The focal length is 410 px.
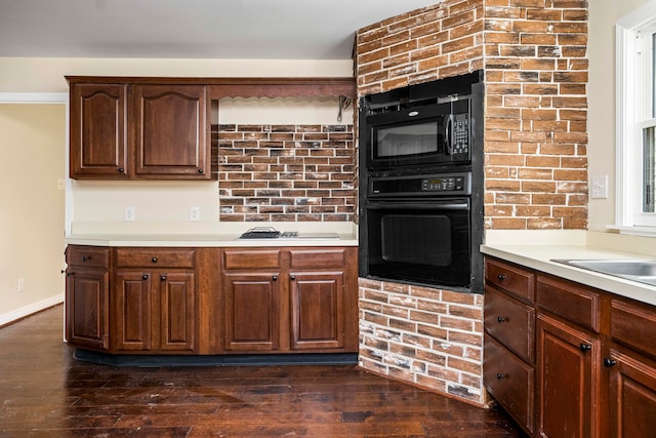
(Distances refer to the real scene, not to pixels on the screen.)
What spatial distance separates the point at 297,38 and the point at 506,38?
144 cm

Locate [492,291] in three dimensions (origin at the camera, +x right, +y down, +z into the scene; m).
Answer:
(0.86, 0.38, 2.12)

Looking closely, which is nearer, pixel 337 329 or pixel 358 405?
pixel 358 405

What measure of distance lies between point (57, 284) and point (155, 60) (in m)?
2.90

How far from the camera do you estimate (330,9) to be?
8.36ft

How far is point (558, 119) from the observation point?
2232mm

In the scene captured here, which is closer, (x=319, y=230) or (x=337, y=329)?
(x=337, y=329)

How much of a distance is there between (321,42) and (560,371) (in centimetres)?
258

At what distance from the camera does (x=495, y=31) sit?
2.24 meters

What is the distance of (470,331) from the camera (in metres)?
2.26

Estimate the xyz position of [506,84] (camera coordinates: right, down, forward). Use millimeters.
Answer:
(986, -740, 2234)

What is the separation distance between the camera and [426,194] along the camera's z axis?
2404 millimetres

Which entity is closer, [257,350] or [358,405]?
[358,405]

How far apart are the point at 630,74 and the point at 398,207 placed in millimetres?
1330

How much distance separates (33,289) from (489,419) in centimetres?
442

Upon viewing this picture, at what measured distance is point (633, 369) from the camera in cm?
118

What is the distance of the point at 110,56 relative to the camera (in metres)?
3.32

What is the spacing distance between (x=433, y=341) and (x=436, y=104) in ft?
4.57

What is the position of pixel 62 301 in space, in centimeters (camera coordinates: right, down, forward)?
(-301, 93, 459)

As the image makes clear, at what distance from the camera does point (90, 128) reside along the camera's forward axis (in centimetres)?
302

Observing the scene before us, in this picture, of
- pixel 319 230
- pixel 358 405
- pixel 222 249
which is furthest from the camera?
pixel 319 230

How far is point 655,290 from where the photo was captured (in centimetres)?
107

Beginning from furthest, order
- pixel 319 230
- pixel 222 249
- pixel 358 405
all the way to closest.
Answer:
1. pixel 319 230
2. pixel 222 249
3. pixel 358 405
